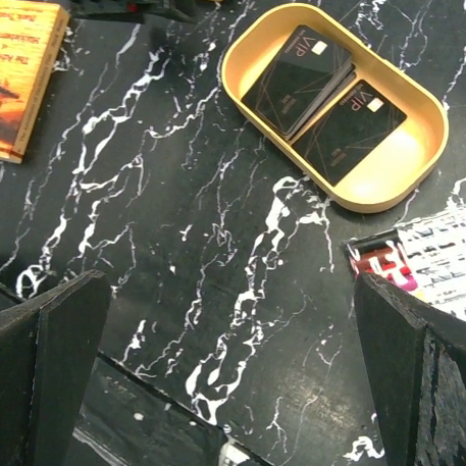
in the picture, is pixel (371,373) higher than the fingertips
No
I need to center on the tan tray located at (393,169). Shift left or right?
Right
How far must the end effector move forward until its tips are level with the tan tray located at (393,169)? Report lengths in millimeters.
181 mm
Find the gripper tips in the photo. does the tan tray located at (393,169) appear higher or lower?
Higher
